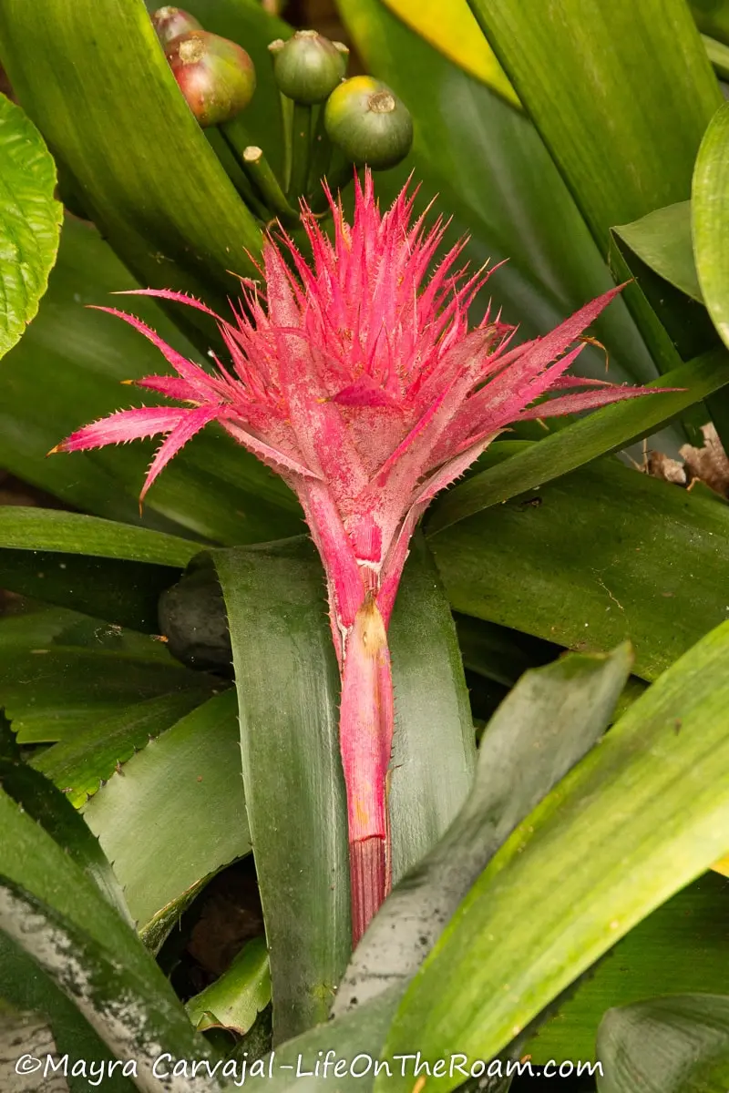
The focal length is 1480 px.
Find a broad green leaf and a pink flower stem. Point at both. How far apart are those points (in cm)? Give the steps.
Broad green leaf: at (315, 761), depth ≈ 46.3 cm
Pink flower stem: at (366, 761), depth ≈ 43.4 cm
Difference across the image ≈ 1.7 cm
Depth difference = 46.3 − 43.4 = 2.9 cm
Total distance = √(difference across the image² + depth difference²) = √(1.7² + 2.9²) = 3.4 cm
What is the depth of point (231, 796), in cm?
51.4
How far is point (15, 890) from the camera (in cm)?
37.7
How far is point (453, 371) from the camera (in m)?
0.446
